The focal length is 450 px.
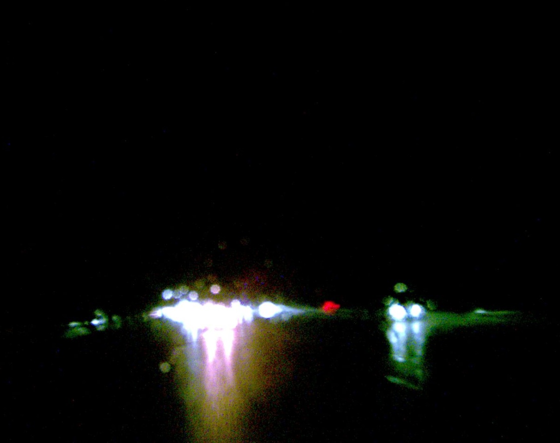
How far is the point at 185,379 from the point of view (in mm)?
9874

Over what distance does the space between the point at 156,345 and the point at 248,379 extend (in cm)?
1100

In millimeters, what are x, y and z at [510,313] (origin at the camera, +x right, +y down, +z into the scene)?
(12587, 5022, 25076)

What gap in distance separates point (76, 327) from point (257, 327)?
1129 cm

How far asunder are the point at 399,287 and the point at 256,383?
672 centimetres

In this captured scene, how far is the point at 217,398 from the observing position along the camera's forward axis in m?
7.49

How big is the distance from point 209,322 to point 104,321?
7306 mm

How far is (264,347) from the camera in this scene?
16.0 meters

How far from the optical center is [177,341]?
20934 millimetres

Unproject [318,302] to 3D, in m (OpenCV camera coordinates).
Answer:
(0.25, 0.51, 2.85)

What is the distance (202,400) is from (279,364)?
4.45 meters

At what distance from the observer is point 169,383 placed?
9.21 m

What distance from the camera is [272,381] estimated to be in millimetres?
9122

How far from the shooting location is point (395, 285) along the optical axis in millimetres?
2872

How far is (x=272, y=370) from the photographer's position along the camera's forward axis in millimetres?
10509

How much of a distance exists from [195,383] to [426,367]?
17.6ft

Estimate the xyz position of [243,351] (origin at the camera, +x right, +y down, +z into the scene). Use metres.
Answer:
(-1.25, 4.50, 15.24)

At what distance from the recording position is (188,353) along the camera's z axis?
49.8ft
